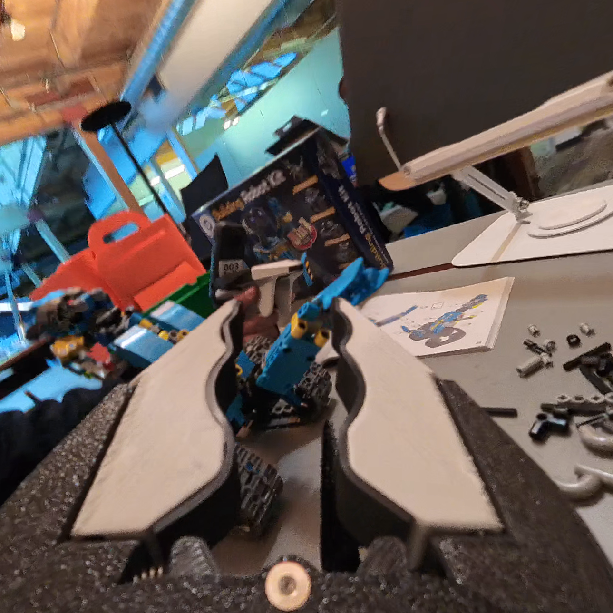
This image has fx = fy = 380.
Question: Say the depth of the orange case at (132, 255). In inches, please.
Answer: 35.3 in

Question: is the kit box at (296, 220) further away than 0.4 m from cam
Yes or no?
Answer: yes

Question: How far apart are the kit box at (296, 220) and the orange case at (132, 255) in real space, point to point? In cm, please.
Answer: 49.2 cm

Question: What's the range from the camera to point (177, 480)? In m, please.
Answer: 0.066 m

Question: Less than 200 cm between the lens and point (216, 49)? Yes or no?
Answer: no

